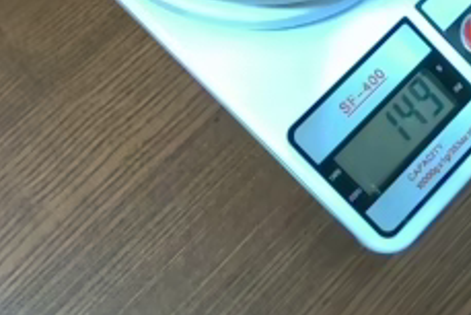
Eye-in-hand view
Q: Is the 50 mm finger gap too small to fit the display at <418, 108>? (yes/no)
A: no
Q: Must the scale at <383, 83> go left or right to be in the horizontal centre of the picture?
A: left
